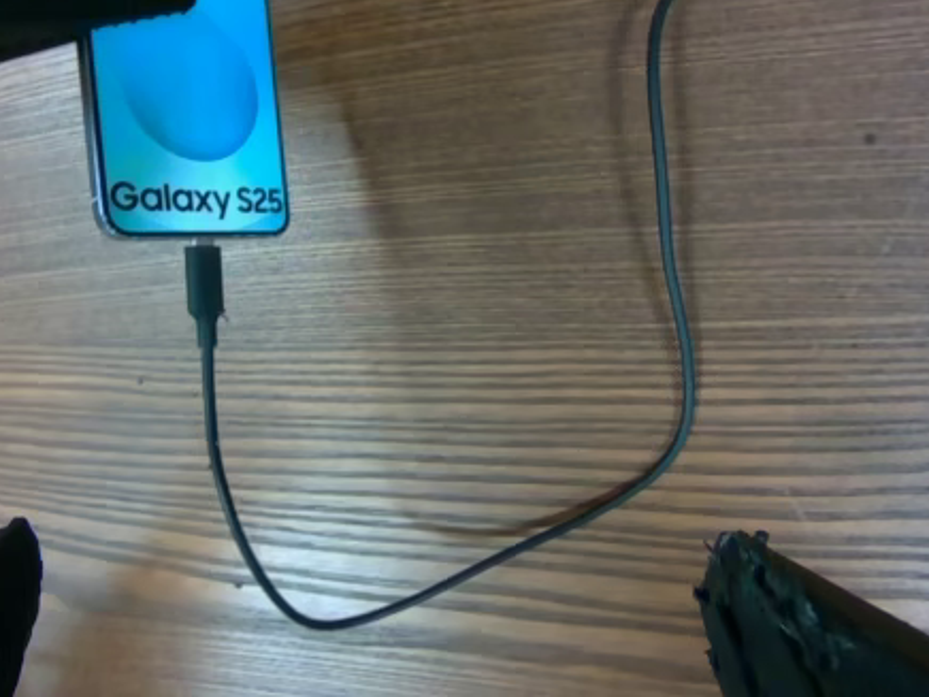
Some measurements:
forward TCP travel left to the phone (cm): 16
gripper aim correction toward the phone (cm; count right and down as positive): -6, -5
